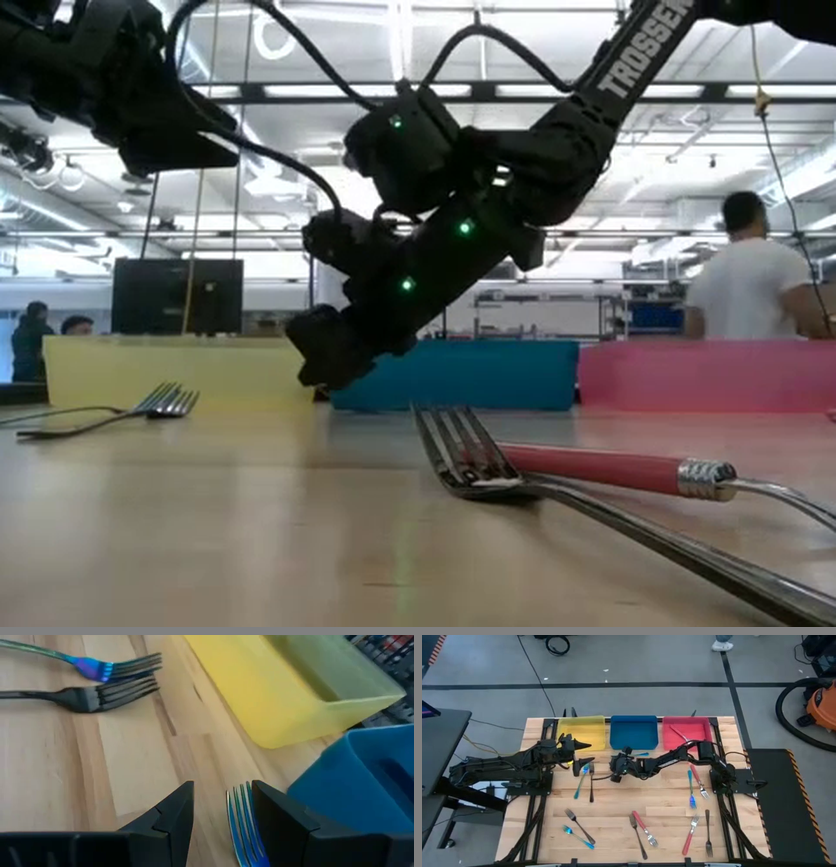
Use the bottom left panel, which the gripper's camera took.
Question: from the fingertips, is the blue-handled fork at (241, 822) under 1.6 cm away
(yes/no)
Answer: No

